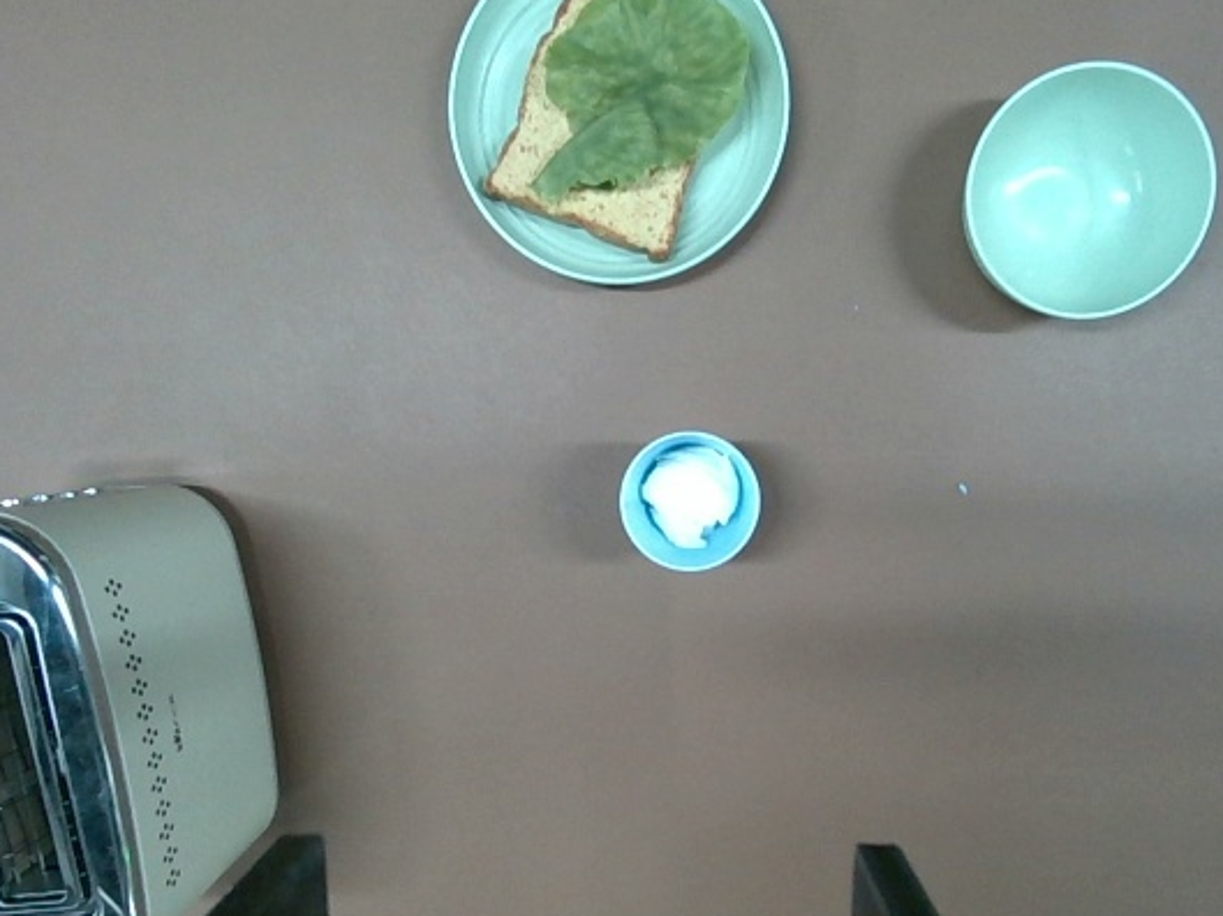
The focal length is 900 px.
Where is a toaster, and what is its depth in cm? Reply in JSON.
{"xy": [82, 653], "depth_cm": 43.1}
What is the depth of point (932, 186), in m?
0.544
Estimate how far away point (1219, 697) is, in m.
0.585
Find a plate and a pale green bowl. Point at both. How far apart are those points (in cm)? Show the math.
Plate: pixel (479, 121), depth ≈ 53.6 cm
Pale green bowl: pixel (1090, 186), depth ≈ 53.0 cm
Offset across the image ≈ 36.7 cm
Depth offset = 53.6 - 53.0 = 0.6 cm
Distance = √(offset across the image² + depth offset²) = √(36.7² + 0.6²) = 36.7 cm
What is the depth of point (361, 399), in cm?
57.9
